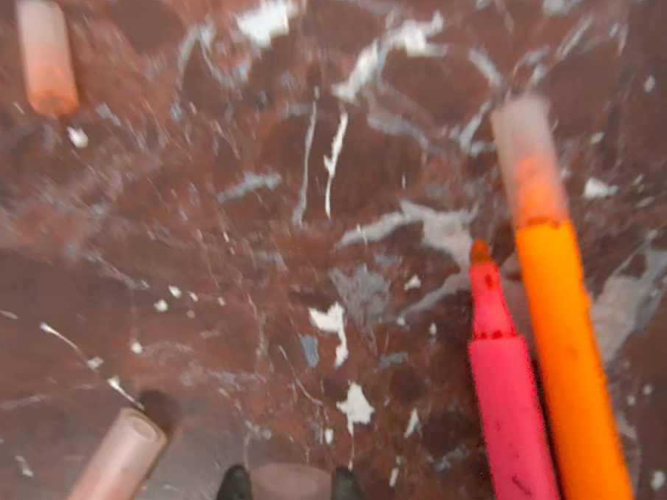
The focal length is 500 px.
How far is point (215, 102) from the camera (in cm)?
17.5
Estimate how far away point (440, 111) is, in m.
0.163
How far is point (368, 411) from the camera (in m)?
0.147
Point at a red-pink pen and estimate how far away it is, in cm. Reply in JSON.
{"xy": [515, 427], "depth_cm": 12.9}
